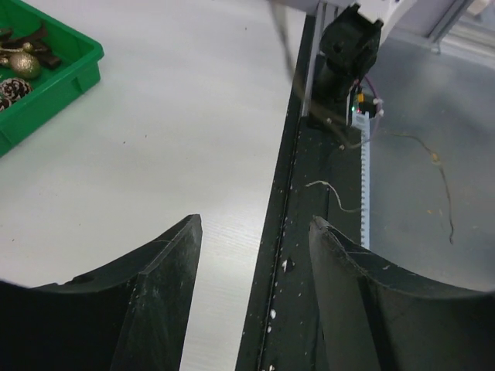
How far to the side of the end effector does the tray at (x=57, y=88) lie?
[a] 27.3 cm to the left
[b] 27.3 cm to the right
a
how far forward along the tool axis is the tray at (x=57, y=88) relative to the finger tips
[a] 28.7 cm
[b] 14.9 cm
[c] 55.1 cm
a
